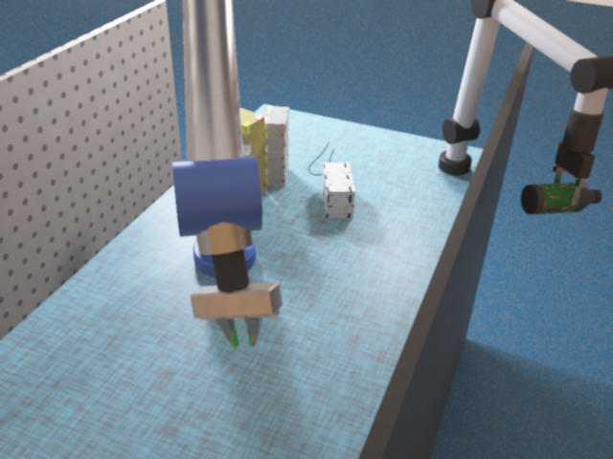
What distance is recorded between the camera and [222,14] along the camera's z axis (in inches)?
37.62

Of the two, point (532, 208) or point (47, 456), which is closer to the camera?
point (47, 456)

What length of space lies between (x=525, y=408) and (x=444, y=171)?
31.94 inches

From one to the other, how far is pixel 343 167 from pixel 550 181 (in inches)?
72.30

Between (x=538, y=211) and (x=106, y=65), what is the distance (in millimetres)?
1178

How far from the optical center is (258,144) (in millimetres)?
1476

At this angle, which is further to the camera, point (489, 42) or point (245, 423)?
point (489, 42)

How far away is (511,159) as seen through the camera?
3197 millimetres

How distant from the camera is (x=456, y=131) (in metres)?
1.586

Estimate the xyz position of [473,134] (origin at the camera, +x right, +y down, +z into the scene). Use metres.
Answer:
(0.415, -0.237, 1.607)

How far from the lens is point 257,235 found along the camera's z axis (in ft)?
4.699

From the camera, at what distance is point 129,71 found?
185.0cm

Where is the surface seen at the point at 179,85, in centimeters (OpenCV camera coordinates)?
(-75.0, -85.2, 382.0)

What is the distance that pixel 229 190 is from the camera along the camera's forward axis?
2.659ft

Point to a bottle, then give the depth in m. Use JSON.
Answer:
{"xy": [556, 198], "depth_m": 1.279}

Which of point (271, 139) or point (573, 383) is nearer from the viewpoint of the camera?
point (271, 139)

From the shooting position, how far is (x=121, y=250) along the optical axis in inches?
54.31

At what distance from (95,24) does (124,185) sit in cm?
315.5
